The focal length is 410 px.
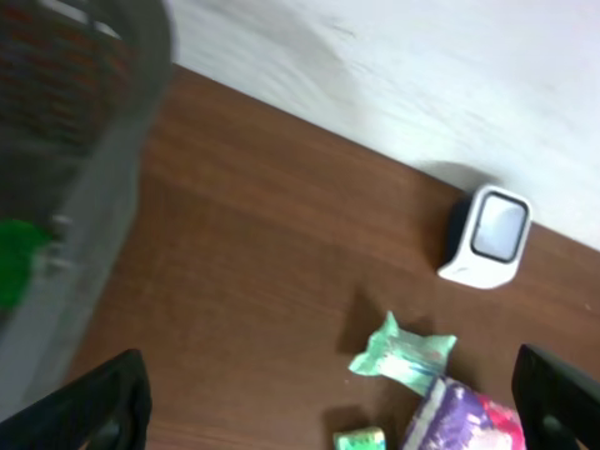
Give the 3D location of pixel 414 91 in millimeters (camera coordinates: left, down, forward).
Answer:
(-130, -151, 450)

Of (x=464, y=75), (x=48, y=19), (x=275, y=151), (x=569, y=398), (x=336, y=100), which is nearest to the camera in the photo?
(x=569, y=398)

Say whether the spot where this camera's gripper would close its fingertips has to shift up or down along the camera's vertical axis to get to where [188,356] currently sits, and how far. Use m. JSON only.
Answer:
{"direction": "down", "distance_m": 0.109}

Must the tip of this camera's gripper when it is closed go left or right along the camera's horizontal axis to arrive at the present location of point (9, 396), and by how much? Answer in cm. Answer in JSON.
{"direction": "left", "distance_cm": 12.5}

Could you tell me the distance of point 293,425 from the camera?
45.6 cm

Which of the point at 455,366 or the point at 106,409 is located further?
the point at 455,366

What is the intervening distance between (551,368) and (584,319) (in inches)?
25.92

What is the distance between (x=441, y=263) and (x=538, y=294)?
6.70 inches

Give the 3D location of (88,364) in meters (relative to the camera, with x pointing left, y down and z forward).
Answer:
(0.214, 0.141, 0.427)

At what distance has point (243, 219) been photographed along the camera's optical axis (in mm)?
505

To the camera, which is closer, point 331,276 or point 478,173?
point 331,276

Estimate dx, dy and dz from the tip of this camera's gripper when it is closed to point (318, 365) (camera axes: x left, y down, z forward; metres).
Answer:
(-0.015, 0.133, 0.385)

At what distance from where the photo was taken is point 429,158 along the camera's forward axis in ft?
1.825

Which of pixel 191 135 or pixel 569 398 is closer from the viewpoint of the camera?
pixel 569 398

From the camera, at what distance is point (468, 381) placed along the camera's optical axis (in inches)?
20.44

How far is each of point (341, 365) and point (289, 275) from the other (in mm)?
126

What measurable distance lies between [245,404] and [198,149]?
1.003 feet

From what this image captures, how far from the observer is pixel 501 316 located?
558 mm

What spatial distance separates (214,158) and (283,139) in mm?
95

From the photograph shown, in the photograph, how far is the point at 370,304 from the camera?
1.693 feet

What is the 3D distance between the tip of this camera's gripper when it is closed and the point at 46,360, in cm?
15.3

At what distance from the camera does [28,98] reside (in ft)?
1.210

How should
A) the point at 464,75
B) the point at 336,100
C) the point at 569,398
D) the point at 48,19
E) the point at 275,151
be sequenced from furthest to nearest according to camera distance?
the point at 275,151 > the point at 336,100 > the point at 464,75 > the point at 48,19 > the point at 569,398

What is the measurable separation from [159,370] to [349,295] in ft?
0.761

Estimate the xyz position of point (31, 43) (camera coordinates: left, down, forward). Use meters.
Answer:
(0.187, -0.127, 0.298)

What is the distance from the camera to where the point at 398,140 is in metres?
0.543

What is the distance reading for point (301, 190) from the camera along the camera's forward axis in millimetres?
535
